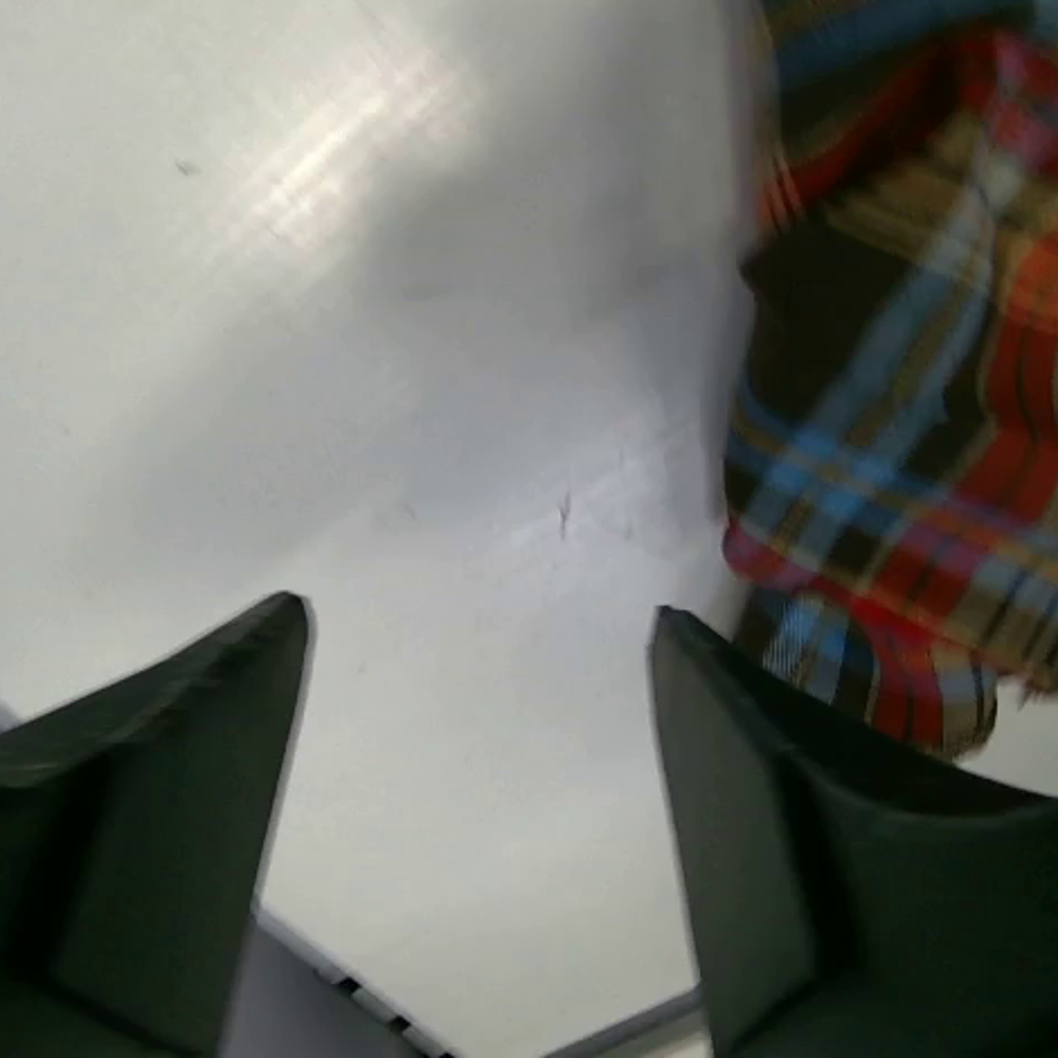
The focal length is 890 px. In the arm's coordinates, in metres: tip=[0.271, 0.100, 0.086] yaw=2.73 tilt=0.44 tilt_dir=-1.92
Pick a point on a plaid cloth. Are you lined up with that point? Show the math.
Plaid cloth: pixel (978, 455)
Going straight down, the gripper lands at: (497, 462)
Error right in the picture ≈ 0.100 m
Error up in the picture ≈ 0.016 m
Picture right, in the arm's axes = (cos(yaw), sin(yaw)) = (cos(2.73), sin(2.73)) = (-0.916, 0.400)
Picture up, in the arm's axes = (-sin(yaw), cos(yaw)) = (-0.400, -0.916)
Move = error right × picture right + error up × picture up = 0.100 × (-0.916, 0.400) + 0.016 × (-0.400, -0.916) = (-0.098, 0.025) m
Goal = tip + move = (0.271, 0.100) + (-0.098, 0.025) = (0.173, 0.125) m
Distance to move = √((-0.098)² + 0.025²) = 0.101 m
Lined up (within 0.02 m)? 0.101 ≥ 0.02, so no
